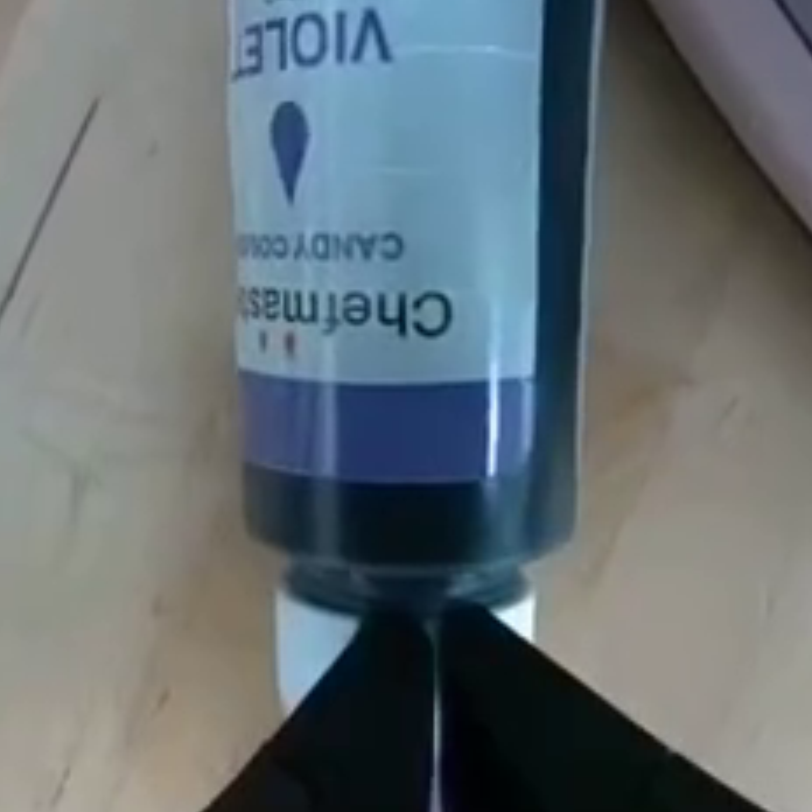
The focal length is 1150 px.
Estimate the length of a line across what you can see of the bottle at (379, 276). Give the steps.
Physical size ≈ 3.1 cm
Opposite edges: (239, 276), (586, 276)
Size in pixels = 586 - 239 = 347 px
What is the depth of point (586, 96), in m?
0.101
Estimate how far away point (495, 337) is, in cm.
9.7
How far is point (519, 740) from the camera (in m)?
0.077
